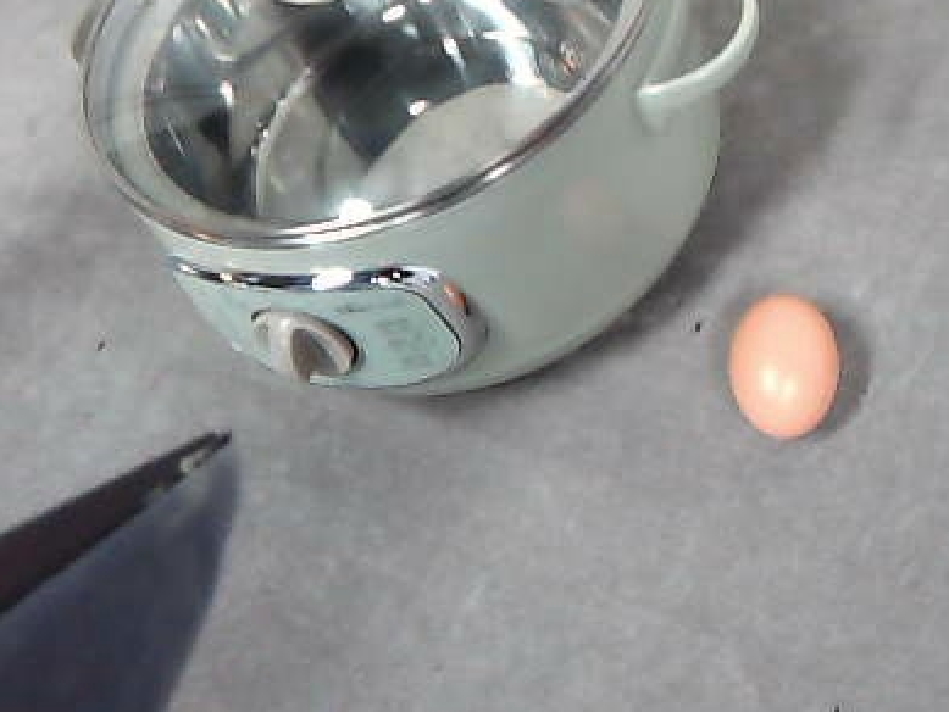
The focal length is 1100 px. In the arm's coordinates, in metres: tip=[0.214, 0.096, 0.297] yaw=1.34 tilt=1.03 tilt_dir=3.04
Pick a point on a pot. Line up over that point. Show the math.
Pot: pixel (576, 230)
Where the gripper would land: below the picture
Offset right in the picture ≈ -0.063 m
Offset up in the picture ≈ 0.191 m
Picture right, in the arm's axes = (cos(yaw), sin(yaw)) = (cos(1.34), sin(1.34)) = (0.229, 0.973)
Picture up, in the arm's axes = (-sin(yaw), cos(yaw)) = (-0.973, 0.229)
Move = offset right × picture right + offset up × picture up = -0.063 × (0.229, 0.973) + 0.191 × (-0.973, 0.229) = (-0.200, -0.018) m
Goal = tip + move = (0.214, 0.096) + (-0.200, -0.018) = (0.014, 0.078) m
Distance to move = √((-0.200)² + (-0.018)²) = 0.201 m
Already lined up (within 0.02 m)? 0.201 ≥ 0.02, so no
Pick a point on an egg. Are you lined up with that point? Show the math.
Egg: pixel (786, 366)
Where the gripper would land: below the picture
Offset right in the picture ≈ 0.007 m
Offset up in the picture ≈ 0.155 m
Picture right, in the arm's axes = (cos(yaw), sin(yaw)) = (cos(1.34), sin(1.34)) = (0.229, 0.973)
Picture up, in the arm's axes = (-sin(yaw), cos(yaw)) = (-0.973, 0.229)
Move = offset right × picture right + offset up × picture up = 0.007 × (0.229, 0.973) + 0.155 × (-0.973, 0.229) = (-0.149, 0.042) m
Goal = tip + move = (0.214, 0.096) + (-0.149, 0.042) = (0.065, 0.138) m
Distance to move = √((-0.149)² + 0.042²) = 0.155 m
Lined up (within 0.02 m)? 0.155 ≥ 0.02, so no
